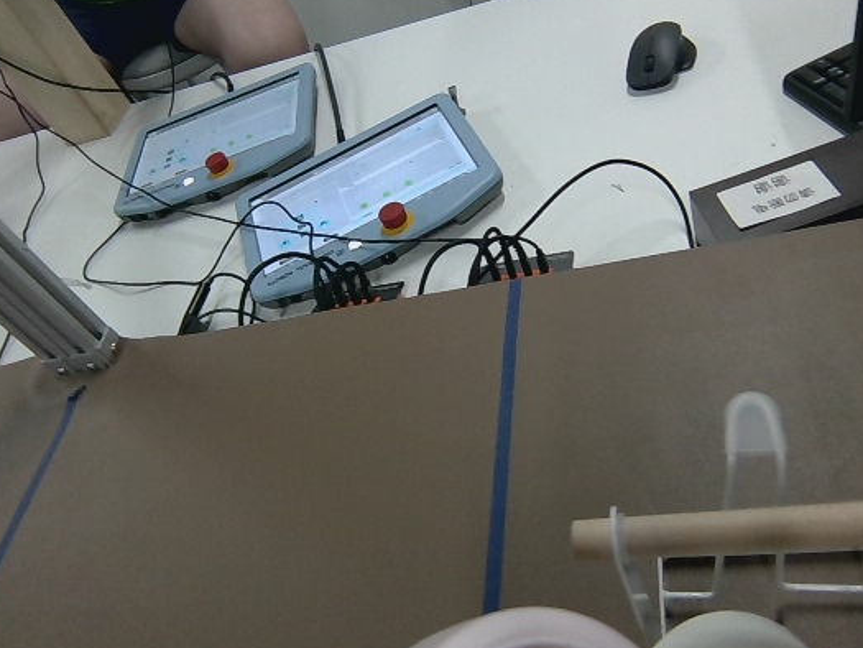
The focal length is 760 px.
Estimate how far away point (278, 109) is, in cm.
107.5
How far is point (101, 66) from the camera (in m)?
1.279
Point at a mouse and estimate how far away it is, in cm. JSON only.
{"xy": [661, 53], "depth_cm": 85.5}
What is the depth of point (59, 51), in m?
1.208
